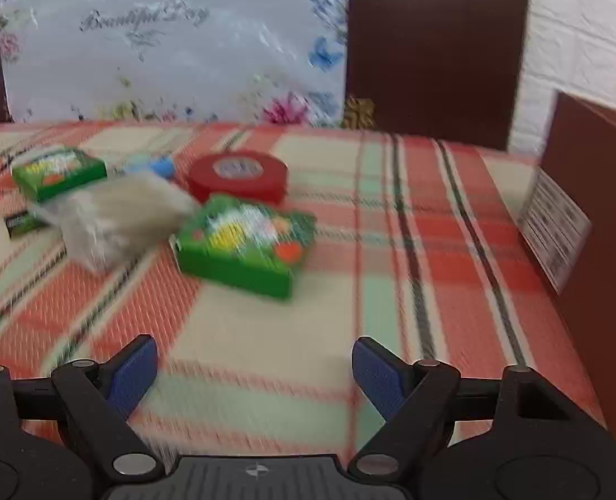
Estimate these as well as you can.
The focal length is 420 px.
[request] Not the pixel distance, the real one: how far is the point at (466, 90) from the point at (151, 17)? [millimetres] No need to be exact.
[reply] 341 millimeters
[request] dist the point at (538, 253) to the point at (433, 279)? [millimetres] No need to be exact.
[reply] 75 millimeters
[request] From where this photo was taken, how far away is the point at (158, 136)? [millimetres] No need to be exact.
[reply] 359 millimeters
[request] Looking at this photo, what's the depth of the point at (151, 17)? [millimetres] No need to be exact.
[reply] 369 millimeters
